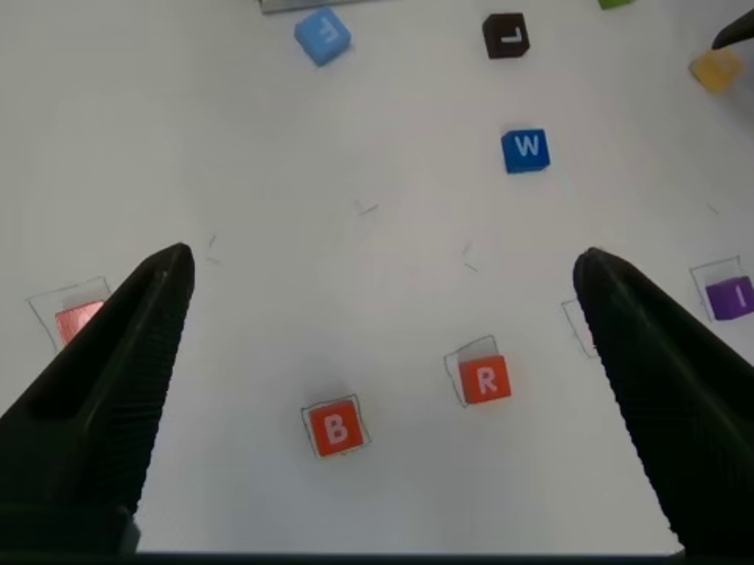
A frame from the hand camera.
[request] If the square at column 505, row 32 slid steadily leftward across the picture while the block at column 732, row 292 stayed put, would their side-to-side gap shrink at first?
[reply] no
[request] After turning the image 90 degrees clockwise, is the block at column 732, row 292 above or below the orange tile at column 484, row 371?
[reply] below
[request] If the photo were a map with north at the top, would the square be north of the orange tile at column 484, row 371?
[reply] yes
